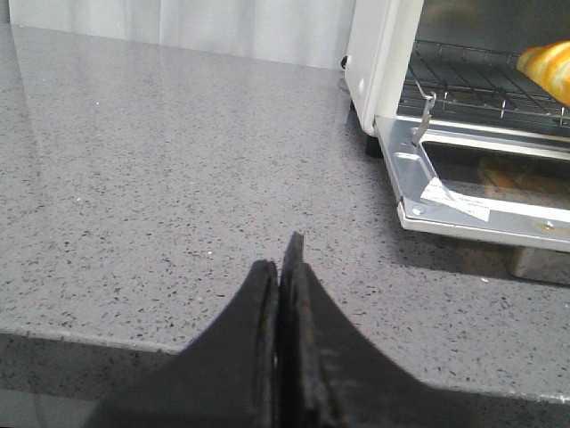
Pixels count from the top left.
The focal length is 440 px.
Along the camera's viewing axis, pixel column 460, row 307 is 22.9 centimeters out.
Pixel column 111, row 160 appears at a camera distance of 33.5 centimeters.
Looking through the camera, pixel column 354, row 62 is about 48.5 centimeters away.
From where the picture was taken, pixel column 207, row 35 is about 73.5 centimeters away.
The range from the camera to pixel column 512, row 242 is 23.9 centimeters.
